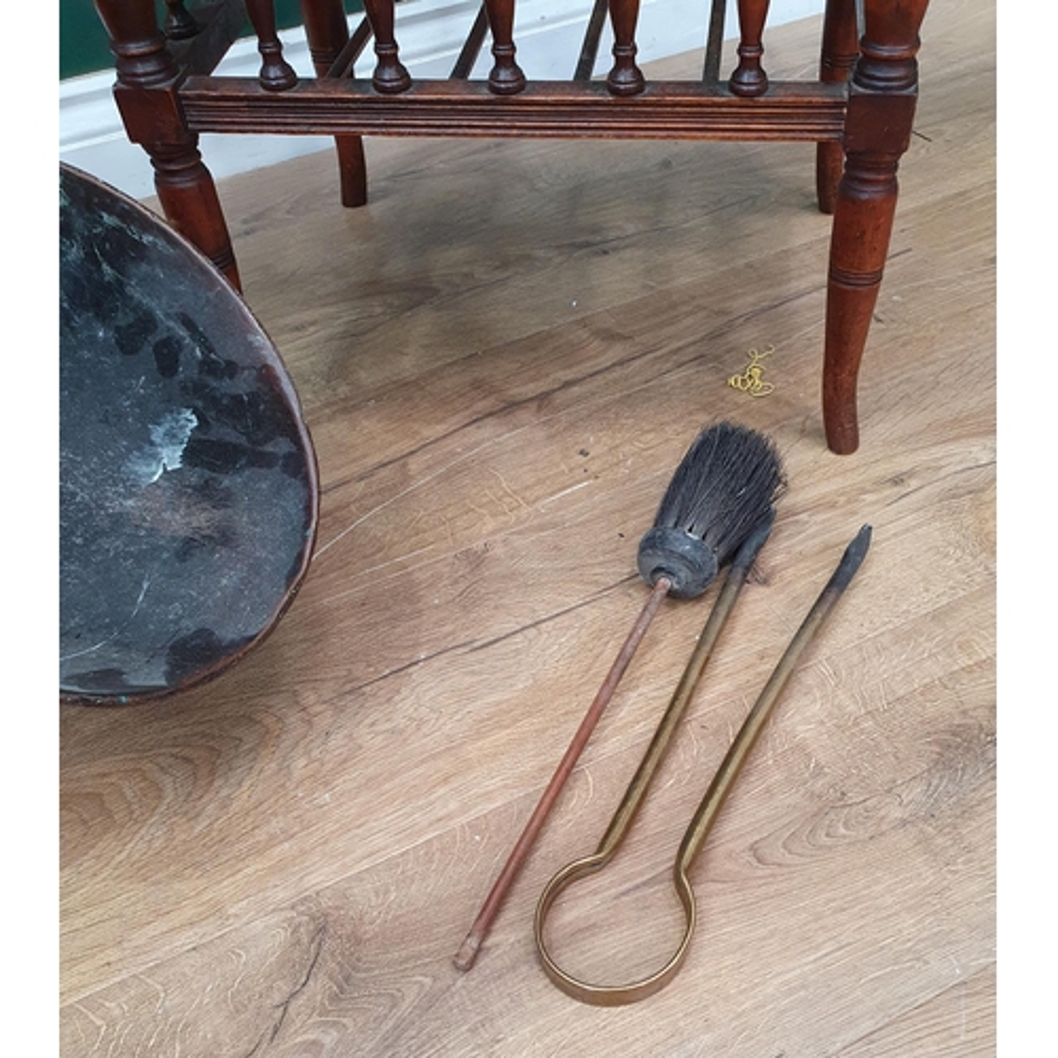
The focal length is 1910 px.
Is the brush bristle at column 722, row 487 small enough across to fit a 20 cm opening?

yes

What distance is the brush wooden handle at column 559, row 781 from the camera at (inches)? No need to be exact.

Around 39 in.

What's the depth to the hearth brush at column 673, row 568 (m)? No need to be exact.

Somewhere near 1.07 m.

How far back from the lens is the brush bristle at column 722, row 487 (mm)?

It's about 1099 mm away.

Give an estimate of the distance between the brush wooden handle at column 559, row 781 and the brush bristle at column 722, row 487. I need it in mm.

approx 214 mm

